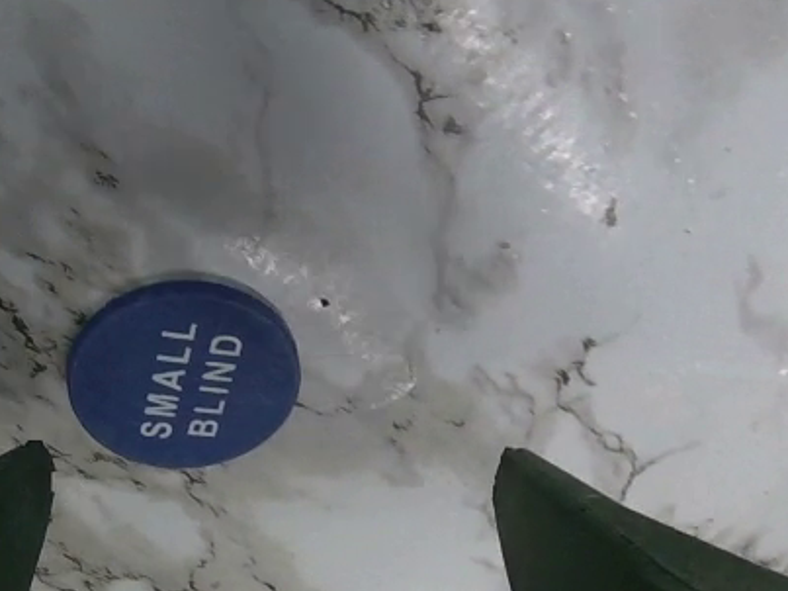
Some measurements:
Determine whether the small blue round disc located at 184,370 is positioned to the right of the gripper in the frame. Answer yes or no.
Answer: No.
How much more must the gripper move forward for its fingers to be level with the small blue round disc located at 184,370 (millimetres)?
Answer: 19mm forward.
